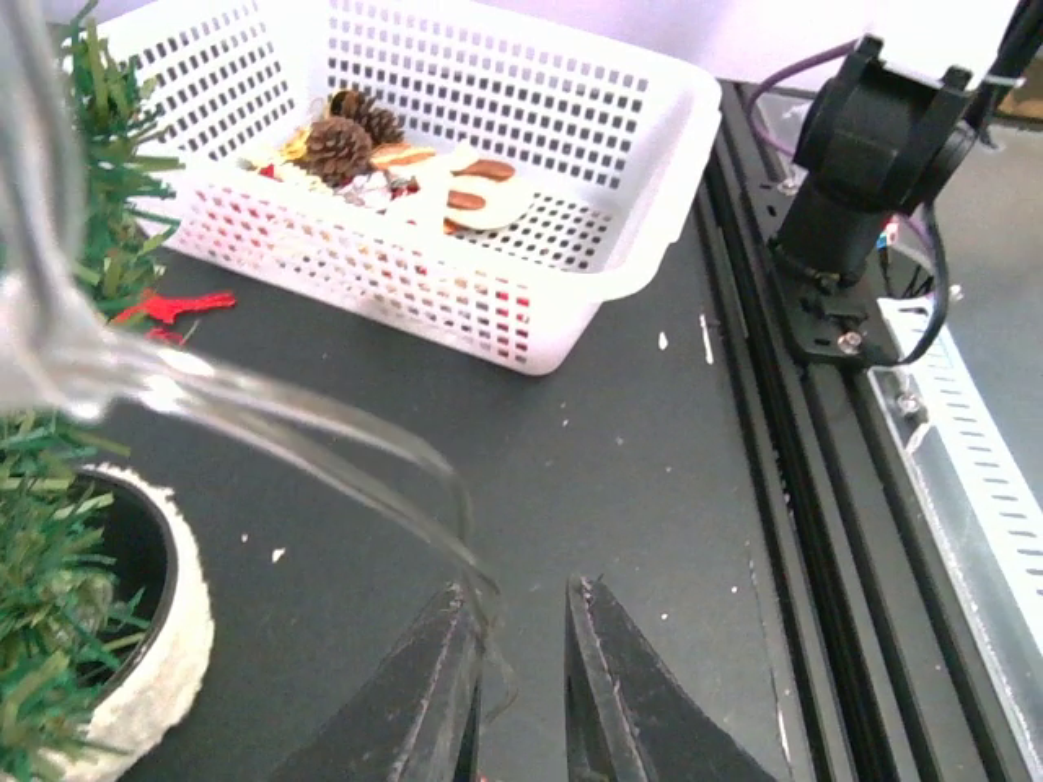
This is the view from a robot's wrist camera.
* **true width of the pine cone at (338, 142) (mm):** 42
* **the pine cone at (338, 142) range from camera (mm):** 440
